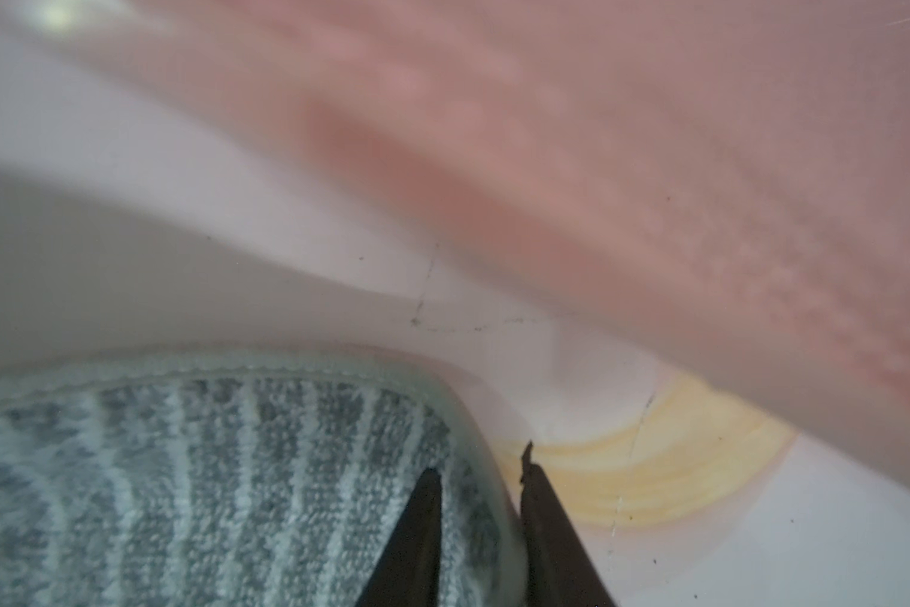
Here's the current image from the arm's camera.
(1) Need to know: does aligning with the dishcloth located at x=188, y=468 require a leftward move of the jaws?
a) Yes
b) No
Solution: a) Yes
